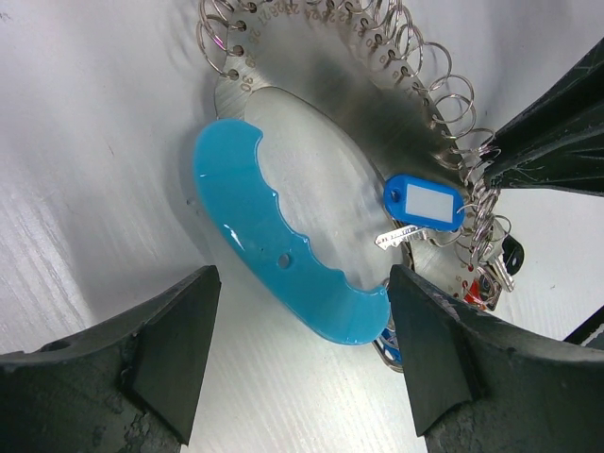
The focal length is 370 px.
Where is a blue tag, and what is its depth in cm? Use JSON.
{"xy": [418, 202], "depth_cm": 17.2}
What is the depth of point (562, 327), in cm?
25.5
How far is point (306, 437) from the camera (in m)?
0.179
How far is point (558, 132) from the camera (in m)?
0.156
